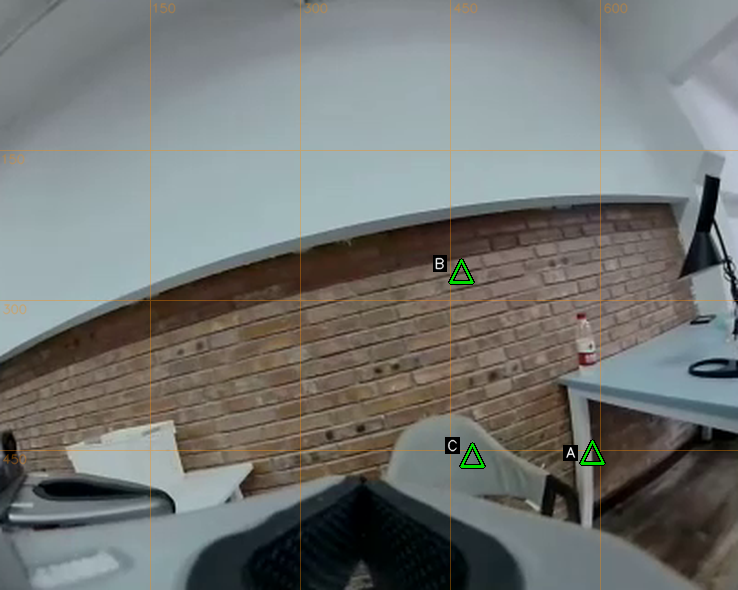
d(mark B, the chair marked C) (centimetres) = 61.9
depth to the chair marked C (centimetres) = 69.5
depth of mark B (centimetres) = 97.8
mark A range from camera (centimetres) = 87.2
